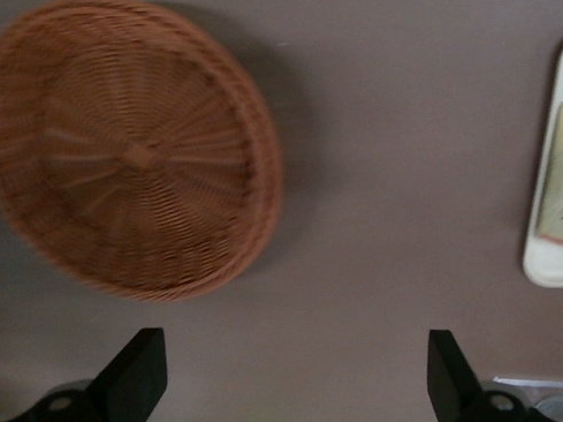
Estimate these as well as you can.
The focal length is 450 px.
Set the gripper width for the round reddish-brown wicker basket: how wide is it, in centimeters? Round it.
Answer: about 29 centimetres
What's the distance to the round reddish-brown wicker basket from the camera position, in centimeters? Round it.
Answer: about 45 centimetres
